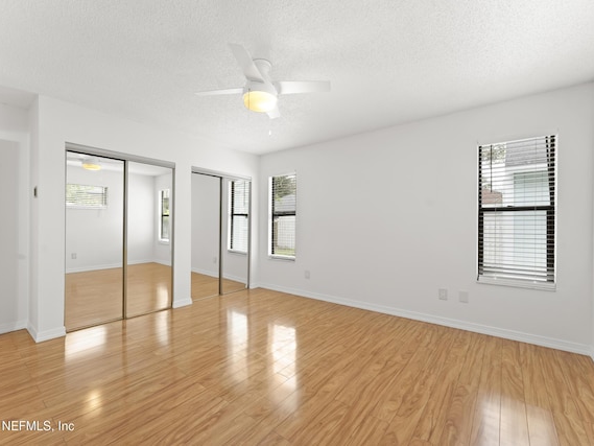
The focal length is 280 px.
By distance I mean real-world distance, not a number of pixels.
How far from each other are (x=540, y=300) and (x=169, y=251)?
4.56m

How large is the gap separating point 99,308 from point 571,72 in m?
5.55

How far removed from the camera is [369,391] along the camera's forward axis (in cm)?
215

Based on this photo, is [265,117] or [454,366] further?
[265,117]

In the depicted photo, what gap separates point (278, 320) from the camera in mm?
3680

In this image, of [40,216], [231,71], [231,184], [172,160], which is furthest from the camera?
[231,184]

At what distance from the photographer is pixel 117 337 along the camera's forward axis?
3067mm

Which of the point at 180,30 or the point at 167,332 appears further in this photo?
the point at 167,332

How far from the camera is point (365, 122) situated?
3849mm

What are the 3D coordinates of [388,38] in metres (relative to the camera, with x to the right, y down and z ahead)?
(0.67, -1.36, 2.10)

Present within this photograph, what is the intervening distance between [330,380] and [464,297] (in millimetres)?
2095

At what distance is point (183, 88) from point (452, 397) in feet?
11.7

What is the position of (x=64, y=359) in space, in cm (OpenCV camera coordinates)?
(-211, 124, 255)

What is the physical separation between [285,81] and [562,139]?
2.83 m

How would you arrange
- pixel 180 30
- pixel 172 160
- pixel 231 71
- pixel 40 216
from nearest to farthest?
pixel 180 30, pixel 231 71, pixel 40 216, pixel 172 160

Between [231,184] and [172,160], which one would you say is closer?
[172,160]

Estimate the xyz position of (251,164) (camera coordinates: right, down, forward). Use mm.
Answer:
(-877, -1114, 5405)

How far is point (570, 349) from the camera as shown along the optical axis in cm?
283

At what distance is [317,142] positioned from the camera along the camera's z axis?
4757 millimetres

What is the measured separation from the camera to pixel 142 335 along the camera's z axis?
3130 mm

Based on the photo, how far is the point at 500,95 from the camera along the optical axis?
304 centimetres

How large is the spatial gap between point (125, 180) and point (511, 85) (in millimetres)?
4501

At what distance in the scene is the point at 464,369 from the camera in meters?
2.50
